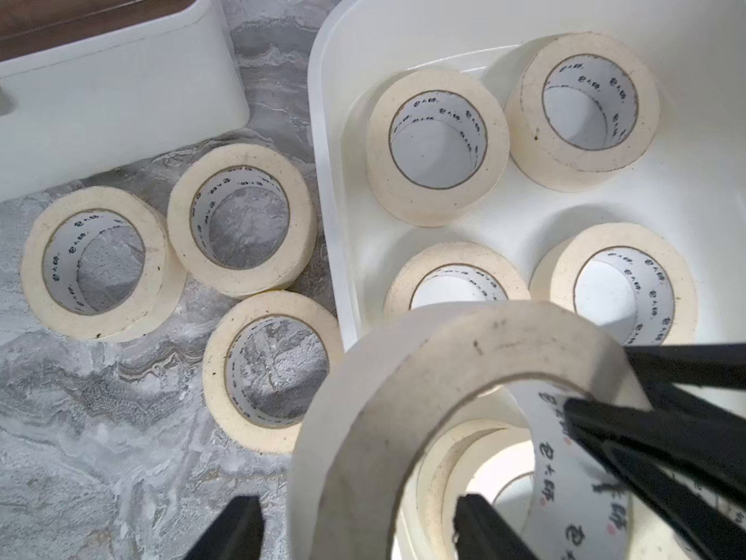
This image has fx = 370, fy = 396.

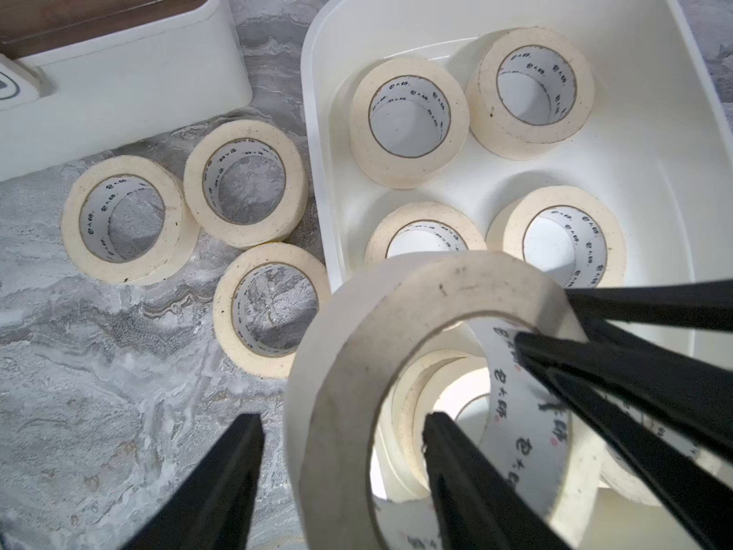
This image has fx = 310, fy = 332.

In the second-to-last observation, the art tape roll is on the right.
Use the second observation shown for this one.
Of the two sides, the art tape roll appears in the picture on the right.
